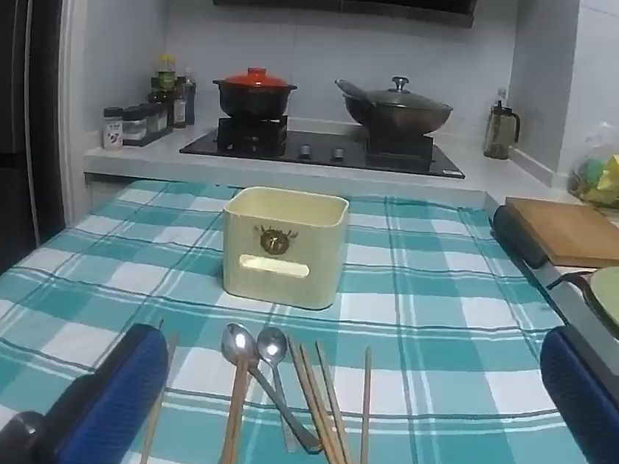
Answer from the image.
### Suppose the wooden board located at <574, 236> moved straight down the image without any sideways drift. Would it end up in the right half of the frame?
yes

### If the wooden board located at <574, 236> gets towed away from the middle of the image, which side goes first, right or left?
right

